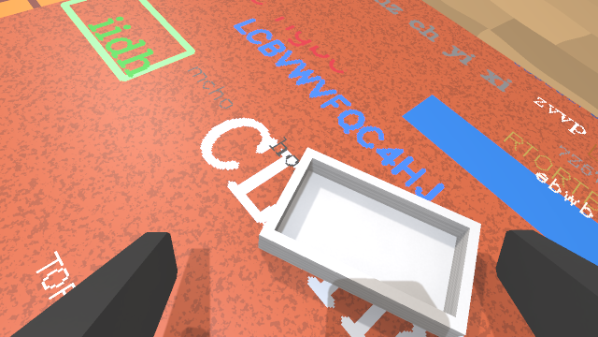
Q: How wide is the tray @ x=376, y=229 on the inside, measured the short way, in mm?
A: 33
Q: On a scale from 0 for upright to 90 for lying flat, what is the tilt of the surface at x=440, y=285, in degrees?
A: 90
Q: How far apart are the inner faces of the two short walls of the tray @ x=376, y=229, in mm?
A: 63
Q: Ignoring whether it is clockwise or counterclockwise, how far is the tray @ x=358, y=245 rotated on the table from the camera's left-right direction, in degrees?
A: 24
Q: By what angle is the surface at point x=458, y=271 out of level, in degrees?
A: 89
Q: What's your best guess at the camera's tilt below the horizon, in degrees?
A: 57
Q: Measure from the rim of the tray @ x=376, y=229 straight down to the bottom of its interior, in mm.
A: 9
